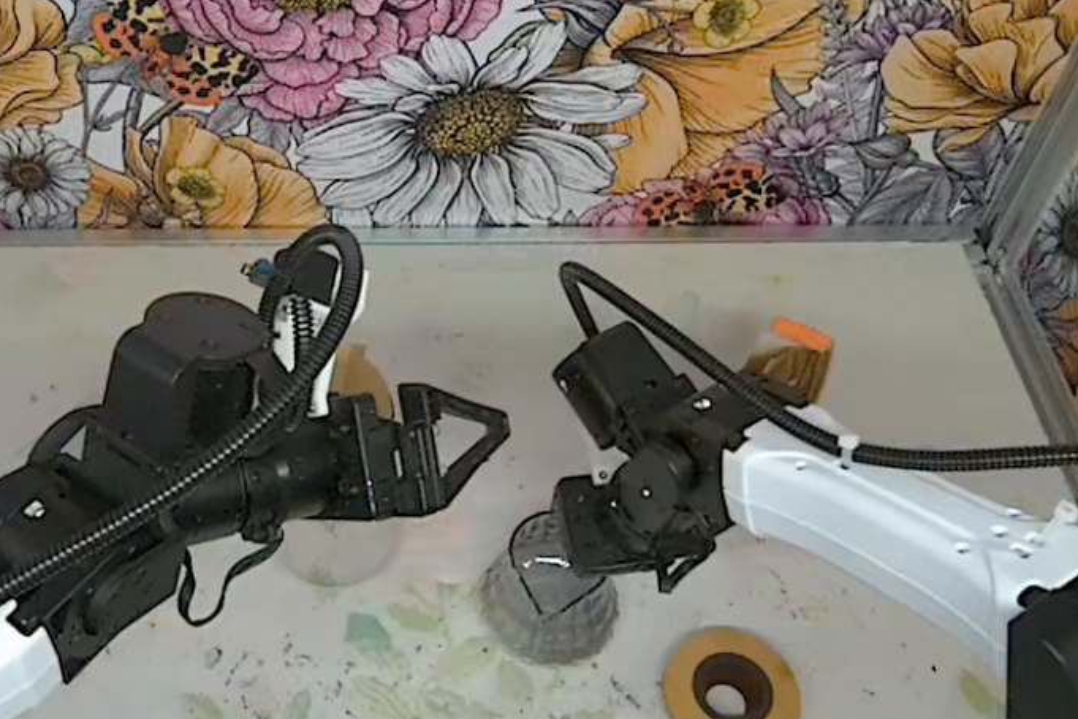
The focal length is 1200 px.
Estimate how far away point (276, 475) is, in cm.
60.1
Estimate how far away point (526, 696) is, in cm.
92.2
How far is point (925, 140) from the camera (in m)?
1.209
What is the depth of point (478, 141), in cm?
120.2
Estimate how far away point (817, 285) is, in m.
1.228
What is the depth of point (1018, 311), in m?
1.259
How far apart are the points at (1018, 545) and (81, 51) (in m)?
0.892
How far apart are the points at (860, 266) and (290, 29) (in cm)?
63.6
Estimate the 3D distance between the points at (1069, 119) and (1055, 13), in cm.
11.6
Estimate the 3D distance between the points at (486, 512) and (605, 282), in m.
0.382
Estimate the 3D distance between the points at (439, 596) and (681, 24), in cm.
56.2
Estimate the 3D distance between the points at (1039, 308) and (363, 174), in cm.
71.1
